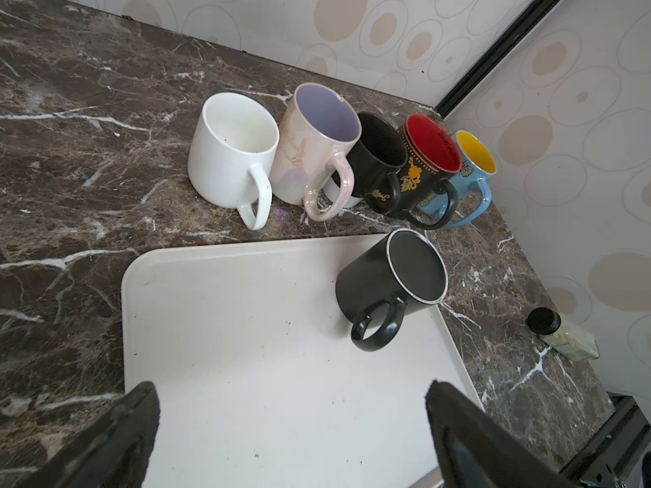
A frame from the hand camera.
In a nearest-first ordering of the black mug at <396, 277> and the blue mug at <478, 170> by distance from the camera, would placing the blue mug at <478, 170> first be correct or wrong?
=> Wrong.
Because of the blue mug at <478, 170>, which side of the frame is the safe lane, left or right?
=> Left.
